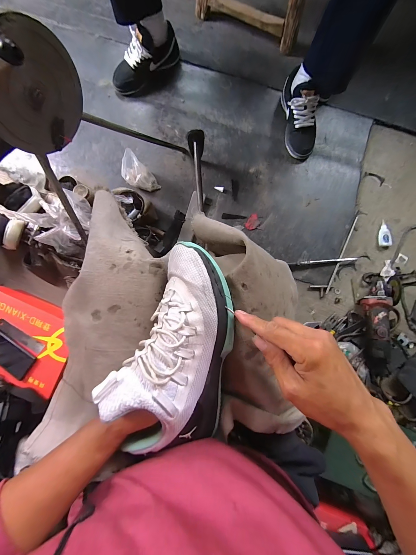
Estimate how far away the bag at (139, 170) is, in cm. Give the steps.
Edges: (124, 150), (160, 189)
Actual span ~ 16.9 cm
Span in pixels = sqrt((160 - 124)**2 + (189 - 150)**2) = 53 px
Focal length ~ 220 px
Depth = focal length * actual span / span in pixels = 220 * 16.9 / 53 = 70.2 cm
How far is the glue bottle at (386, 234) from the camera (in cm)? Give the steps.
Edges: (383, 220), (383, 247)
Actual span ~ 8.9 cm
Span in pixels = 247 - 220 = 27 px
Depth = focal length * actual span / span in pixels = 220 * 8.9 / 27 = 72.5 cm
